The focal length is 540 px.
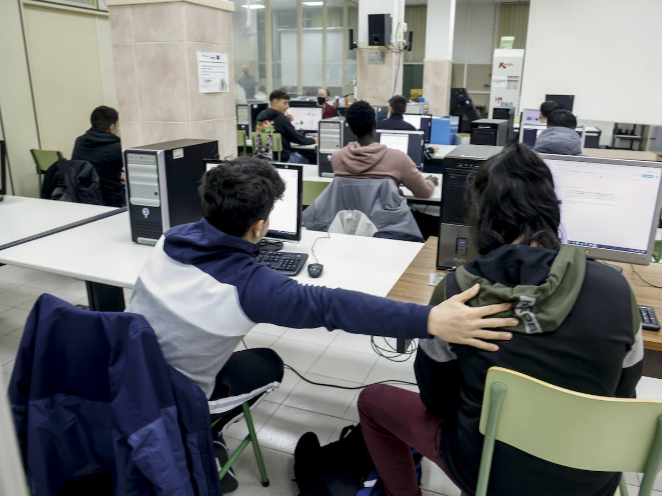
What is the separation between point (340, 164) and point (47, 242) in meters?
1.53

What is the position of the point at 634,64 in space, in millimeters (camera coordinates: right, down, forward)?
(4770, -2887, 8428)

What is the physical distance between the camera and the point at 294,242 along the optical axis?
8.15 feet

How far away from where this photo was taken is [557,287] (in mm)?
1078

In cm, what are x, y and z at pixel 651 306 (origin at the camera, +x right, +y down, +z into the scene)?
(105, 19, 176)

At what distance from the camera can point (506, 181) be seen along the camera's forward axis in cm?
128

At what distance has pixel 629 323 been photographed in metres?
1.09

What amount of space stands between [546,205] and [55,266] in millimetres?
1844

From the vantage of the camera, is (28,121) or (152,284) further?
(28,121)

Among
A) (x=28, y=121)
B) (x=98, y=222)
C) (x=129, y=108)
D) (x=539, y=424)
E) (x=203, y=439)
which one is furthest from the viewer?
(x=28, y=121)

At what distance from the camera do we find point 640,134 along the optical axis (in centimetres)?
1015

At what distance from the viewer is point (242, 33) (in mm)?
8223

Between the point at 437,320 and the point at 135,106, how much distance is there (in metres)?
2.85

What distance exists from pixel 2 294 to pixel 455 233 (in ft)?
10.1

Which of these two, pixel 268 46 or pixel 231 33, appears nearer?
pixel 231 33

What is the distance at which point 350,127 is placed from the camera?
10.8 feet

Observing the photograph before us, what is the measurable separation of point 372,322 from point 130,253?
1403 mm

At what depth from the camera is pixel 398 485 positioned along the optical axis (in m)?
1.64

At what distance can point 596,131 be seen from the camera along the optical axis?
228 inches

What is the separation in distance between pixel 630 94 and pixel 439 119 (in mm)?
4725

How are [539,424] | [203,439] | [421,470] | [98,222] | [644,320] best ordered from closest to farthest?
[539,424], [203,439], [644,320], [421,470], [98,222]

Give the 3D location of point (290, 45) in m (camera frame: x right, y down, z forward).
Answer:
(-0.73, -3.67, 9.81)
